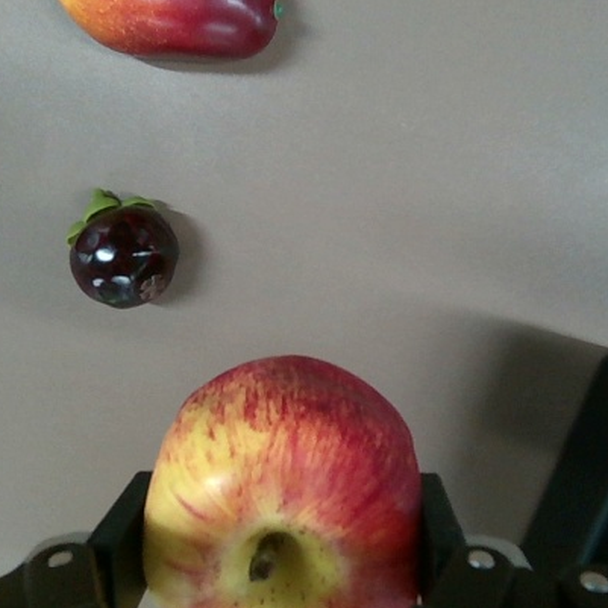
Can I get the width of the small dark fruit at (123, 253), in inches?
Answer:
2.3 in wide.
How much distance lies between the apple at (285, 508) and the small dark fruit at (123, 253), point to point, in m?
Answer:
About 0.231 m, straight-line.
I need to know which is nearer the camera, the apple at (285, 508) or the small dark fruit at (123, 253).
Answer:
It looks like the apple is nearer.
